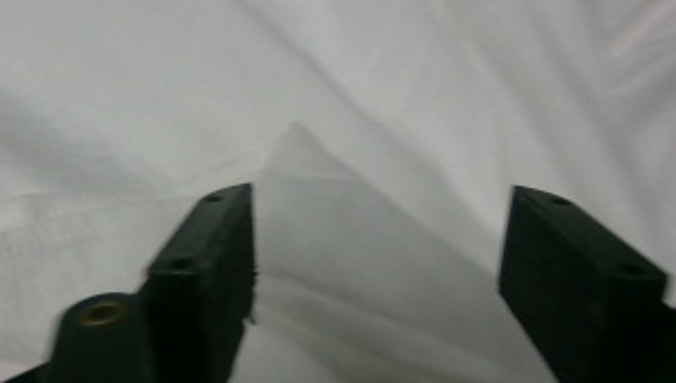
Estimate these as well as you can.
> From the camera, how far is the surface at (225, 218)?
approx. 8.6 centimeters
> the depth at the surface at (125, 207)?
approx. 18.2 centimeters
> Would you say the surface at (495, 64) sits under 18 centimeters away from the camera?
nope
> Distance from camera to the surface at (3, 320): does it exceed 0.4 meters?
nope
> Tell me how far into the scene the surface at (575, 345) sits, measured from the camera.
approx. 7.7 centimeters
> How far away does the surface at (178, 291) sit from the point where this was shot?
approx. 6.9 centimeters
